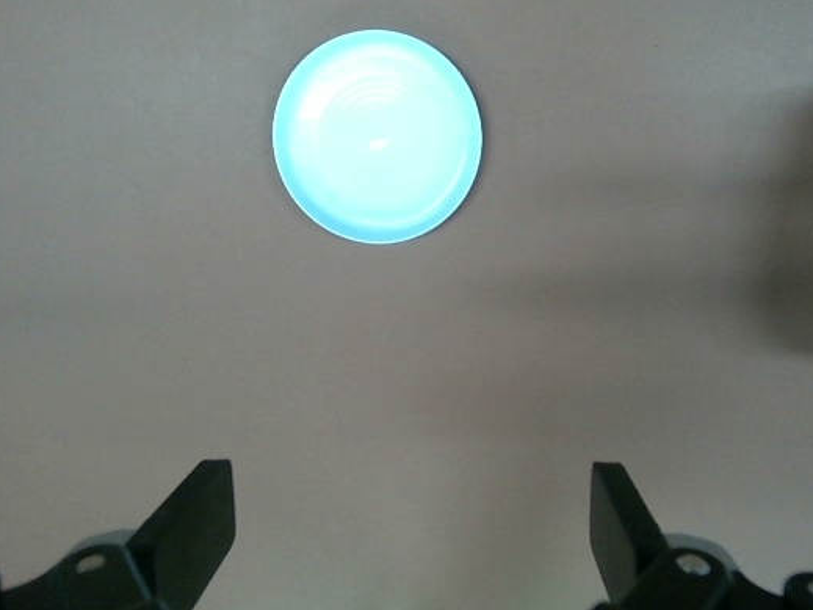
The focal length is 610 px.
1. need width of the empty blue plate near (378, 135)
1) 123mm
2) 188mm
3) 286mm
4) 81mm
2
